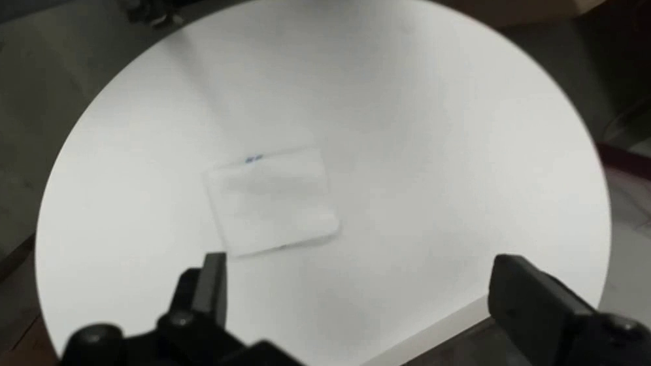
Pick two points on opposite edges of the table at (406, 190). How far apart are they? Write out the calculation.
Physical size ~ 83.5 cm
Opposite edges: (57, 156), (610, 210)
Size in pixels = sqrt((610 - 57)**2 + (210 - 156)**2) = 556 px
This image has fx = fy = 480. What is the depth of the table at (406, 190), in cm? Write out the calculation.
Depth = focal length * physical size / size in pixels = 480 * 83.5 / 556 = 72.1 cm
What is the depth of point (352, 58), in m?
0.68
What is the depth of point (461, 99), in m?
0.69
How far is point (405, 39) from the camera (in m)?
0.68
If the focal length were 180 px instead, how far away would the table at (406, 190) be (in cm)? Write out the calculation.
Depth = focal length * physical size / size in pixels = 180 * 83.5 / 556 = 27.0 cm
